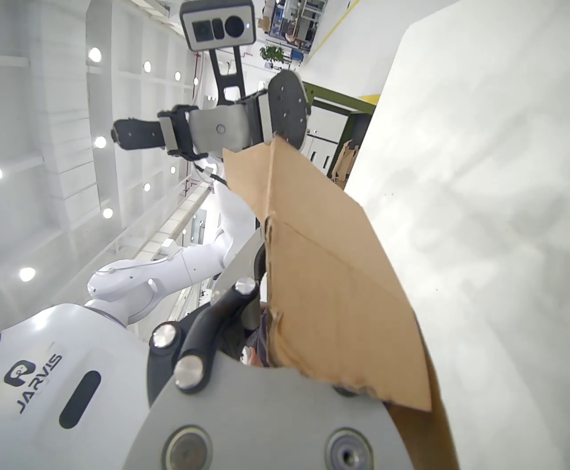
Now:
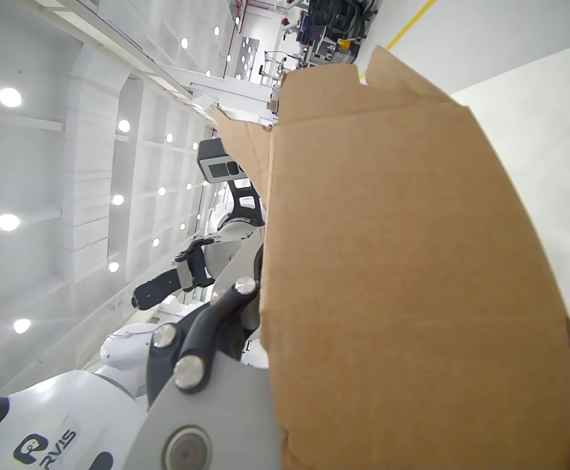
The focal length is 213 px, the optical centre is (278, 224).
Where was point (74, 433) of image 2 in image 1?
[60, 357]
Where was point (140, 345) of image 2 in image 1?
[125, 278]
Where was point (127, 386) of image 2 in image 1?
[116, 315]
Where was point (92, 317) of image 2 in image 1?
[95, 261]
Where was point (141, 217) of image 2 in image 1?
[128, 161]
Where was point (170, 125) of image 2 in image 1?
[147, 50]
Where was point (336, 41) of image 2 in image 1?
out of view
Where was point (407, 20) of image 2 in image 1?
out of view
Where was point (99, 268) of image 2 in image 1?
[93, 215]
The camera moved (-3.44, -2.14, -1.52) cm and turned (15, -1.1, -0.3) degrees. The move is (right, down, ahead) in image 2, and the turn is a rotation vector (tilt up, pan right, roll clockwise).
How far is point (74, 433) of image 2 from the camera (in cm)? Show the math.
Same point in image 1: (60, 357)
Lens distortion: too large to triangulate
Depth by eye ≈ 21.4 cm
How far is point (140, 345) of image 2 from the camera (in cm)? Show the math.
Same point in image 1: (125, 278)
Lens distortion: too large to triangulate
Depth by eye ≈ 41.0 cm
